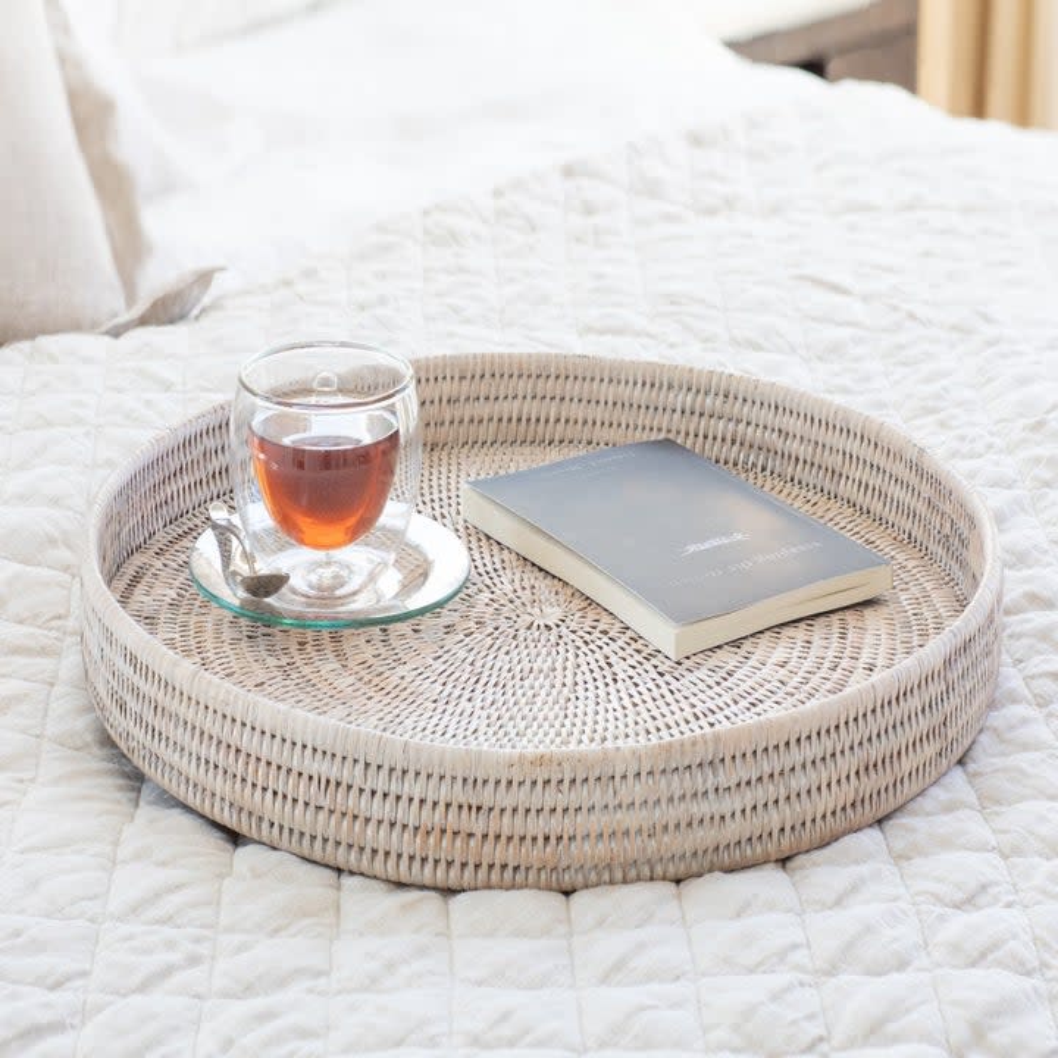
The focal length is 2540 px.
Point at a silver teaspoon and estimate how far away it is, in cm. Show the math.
Position in the image: (232, 575)
Edge pixels: (209, 506), (266, 597)
Size in the image = √((266 - 209)² + (597 - 506)²) = 107 px
Physical size ≈ 5.5 cm
Distance = focal length × physical size / size in the image = 2540 × 5.5 / 107 = 130.6 cm
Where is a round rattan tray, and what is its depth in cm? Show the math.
Position in the image: (547, 664)
Edge pixels: (91, 686), (995, 628)
Size in the image = √((995 - 91)² + (686 - 628)²) = 906 px
Physical size ≈ 44.0 cm
Distance = focal length × physical size / size in the image = 2540 × 44.0 / 906 = 123.4 cm
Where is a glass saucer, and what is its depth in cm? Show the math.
Position in the image: (385, 603)
Edge pixels: (203, 594), (468, 573)
Size in the image = √((468 - 203)² + (594 - 573)²) = 266 px
Physical size ≈ 13.7 cm
Distance = focal length × physical size / size in the image = 2540 × 13.7 / 266 = 130.8 cm
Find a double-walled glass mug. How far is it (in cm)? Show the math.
Position in the image: (325, 465)
Edge pixels: (322, 341), (331, 606)
Size in the image = √((331 - 322)² + (606 - 341)²) = 265 px
Physical size ≈ 13.6 cm
Distance = focal length × physical size / size in the image = 2540 × 13.6 / 265 = 130.4 cm
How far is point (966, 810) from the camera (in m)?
1.209
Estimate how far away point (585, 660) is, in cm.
127.3
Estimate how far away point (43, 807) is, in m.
1.210
